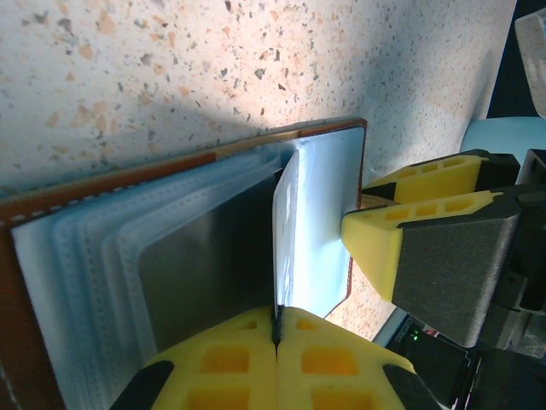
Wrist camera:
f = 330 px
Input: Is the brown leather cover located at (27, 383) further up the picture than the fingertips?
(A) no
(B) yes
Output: (A) no
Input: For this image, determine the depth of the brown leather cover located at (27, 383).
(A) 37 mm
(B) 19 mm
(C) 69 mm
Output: (C) 69 mm
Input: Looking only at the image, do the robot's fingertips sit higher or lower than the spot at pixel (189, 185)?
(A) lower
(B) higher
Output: (A) lower
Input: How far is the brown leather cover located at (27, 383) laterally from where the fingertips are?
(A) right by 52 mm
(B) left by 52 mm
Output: (B) left by 52 mm
